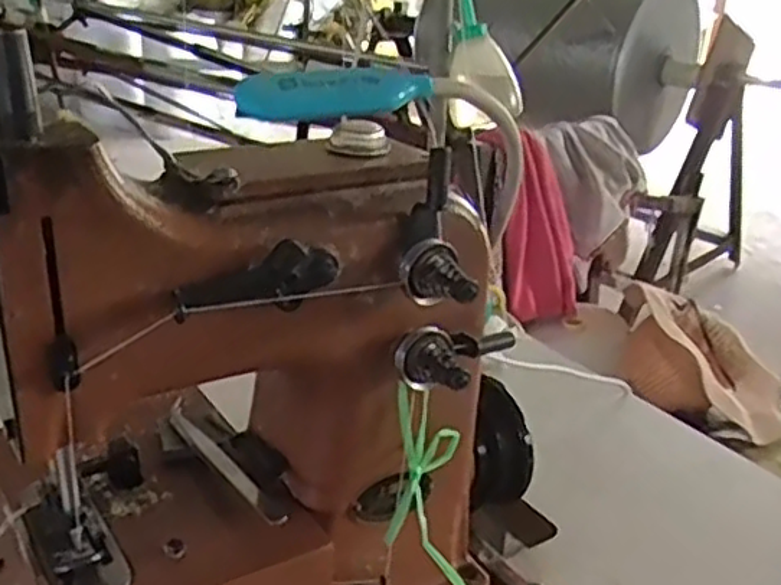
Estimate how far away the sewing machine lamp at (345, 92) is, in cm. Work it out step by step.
Opposite edges: (234, 101), (433, 88)
Real span ≈ 8.5 cm
Span in pixels = sqrt((433 - 234)^2 + (101 - 88)^2) = 199 px
Focal length ≈ 820 px
Depth = focal length * real span / span in pixels = 820 * 8.5 / 199 = 35.0 cm
